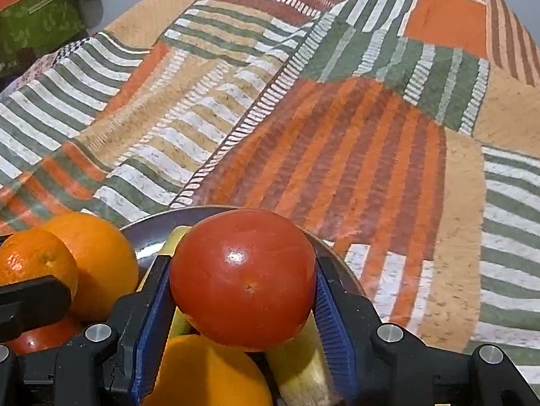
What's the distance from my viewpoint to the red tomato at column 243, row 270?
A: 37.6 centimeters
B: 8.8 centimeters
C: 77.8 centimeters
D: 18.2 centimeters
B
Planning a pinch grasp on the red tomato at column 243, row 270: how wide is it?
A: 2.0 centimeters
B: 0.9 centimeters
C: 4.2 centimeters
C
What's the distance from my viewpoint to the big orange at column 103, row 254?
A: 11.6 centimeters
B: 16.3 centimeters
B
